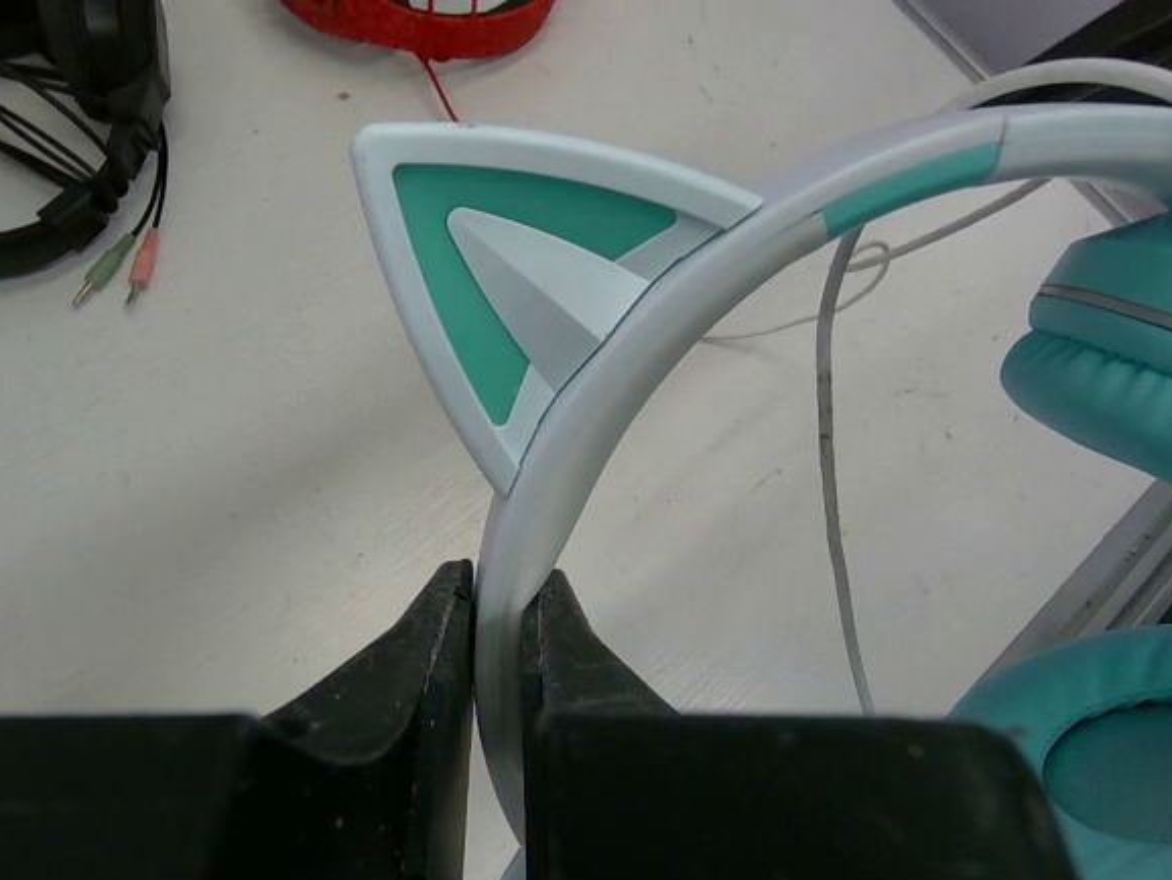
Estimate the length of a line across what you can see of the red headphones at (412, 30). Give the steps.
Actual size: about 13.0 cm
Edge pixels: (317, 30), (537, 30)
Size in the image = 537 - 317 = 220 px
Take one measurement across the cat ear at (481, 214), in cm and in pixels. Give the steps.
Actual size: about 4.0 cm
Edge pixels: (383, 127), (613, 330)
Size in the image = sqrt((613 - 383)^2 + (330 - 127)^2) = 307 px
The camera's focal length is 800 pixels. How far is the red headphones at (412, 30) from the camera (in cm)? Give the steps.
Distance = focal length * actual size / size in the image = 800 * 13.0 / 220 = 47.3 cm
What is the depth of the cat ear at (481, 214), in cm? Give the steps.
Distance = focal length * actual size / size in the image = 800 * 4.0 / 307 = 10.4 cm
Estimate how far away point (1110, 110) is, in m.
0.102
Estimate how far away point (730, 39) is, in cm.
53.3
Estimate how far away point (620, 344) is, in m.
0.108
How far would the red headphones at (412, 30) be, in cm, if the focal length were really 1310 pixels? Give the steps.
Distance = focal length * actual size / size in the image = 1310 * 13.0 / 220 = 77.4 cm
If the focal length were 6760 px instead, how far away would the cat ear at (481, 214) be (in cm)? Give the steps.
Distance = focal length * actual size / size in the image = 6760 * 4.0 / 307 = 88.1 cm
